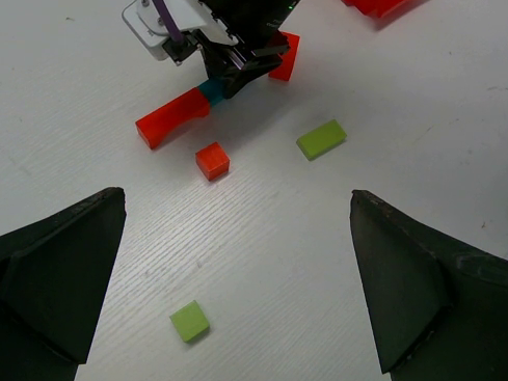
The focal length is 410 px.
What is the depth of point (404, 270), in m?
0.095
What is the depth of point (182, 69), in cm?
47.0
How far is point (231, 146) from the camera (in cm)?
43.6
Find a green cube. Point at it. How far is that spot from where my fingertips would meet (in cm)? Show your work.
Where the fingertips would meet: pixel (235, 198), depth ≈ 14.9 cm
Green cube: pixel (189, 320), depth ≈ 34.1 cm
Ahead = object depth − fingertip depth = 34.1 − 14.9 = 19.2 cm
Right of the fingertips ≈ -4.5 cm
Down from the fingertips ≈ 12.4 cm
Total distance = √(ahead² + right² + down²) = √(19.2² + (-4.5)² + 12.4²) = 23.3 cm
